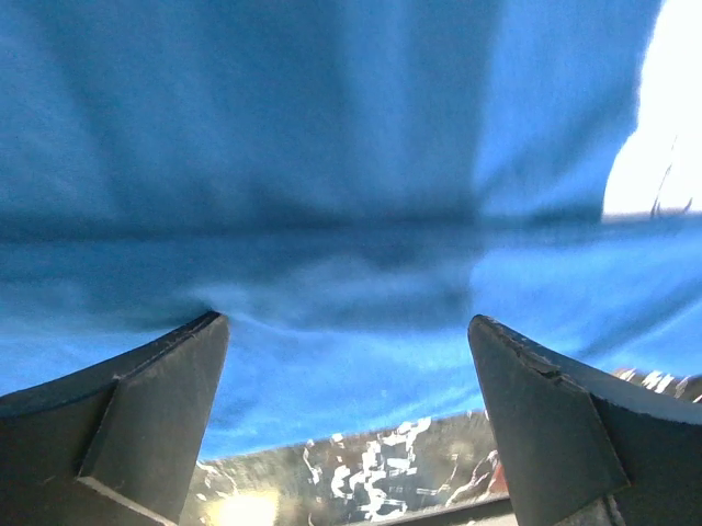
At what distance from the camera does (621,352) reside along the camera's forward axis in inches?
7.91

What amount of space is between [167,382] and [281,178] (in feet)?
0.200

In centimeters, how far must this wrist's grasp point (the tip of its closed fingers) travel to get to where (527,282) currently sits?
6.8

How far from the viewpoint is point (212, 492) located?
0.765 ft

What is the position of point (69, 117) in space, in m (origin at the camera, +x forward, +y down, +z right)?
(0.101, -0.036, -0.068)

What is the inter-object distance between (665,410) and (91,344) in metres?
0.154

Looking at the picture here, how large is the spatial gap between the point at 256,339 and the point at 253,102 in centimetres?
8.3

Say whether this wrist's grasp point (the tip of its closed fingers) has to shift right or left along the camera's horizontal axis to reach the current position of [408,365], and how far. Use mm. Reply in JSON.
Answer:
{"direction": "right", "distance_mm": 25}

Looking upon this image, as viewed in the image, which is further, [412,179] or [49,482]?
[412,179]

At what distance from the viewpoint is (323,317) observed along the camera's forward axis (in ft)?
0.478

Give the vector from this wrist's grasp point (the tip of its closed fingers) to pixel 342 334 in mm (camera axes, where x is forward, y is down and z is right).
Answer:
(7, 5, -2)

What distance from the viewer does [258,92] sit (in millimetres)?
105

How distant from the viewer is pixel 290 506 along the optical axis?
0.854 ft

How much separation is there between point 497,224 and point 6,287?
148mm

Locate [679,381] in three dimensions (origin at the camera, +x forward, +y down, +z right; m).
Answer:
(0.243, 0.066, 0.188)

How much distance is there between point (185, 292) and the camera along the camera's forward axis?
0.427 ft

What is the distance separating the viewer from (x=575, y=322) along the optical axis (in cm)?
18.1

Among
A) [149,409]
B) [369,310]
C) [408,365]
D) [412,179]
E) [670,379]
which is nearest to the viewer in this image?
[149,409]

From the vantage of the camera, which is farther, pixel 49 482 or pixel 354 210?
pixel 354 210

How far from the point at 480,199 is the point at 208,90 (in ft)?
0.277

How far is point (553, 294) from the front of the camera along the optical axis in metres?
0.165

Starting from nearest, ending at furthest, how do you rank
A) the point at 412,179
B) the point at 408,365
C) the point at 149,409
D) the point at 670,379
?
the point at 149,409 < the point at 412,179 < the point at 408,365 < the point at 670,379

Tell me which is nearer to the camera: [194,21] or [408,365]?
[194,21]

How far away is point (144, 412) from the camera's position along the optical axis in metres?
0.090

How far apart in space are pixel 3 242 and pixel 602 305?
0.690 feet

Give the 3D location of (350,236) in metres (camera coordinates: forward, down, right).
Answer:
(0.133, -0.010, -0.001)

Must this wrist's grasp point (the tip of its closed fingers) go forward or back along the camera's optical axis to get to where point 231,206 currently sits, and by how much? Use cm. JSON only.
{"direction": "back", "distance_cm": 2.7}
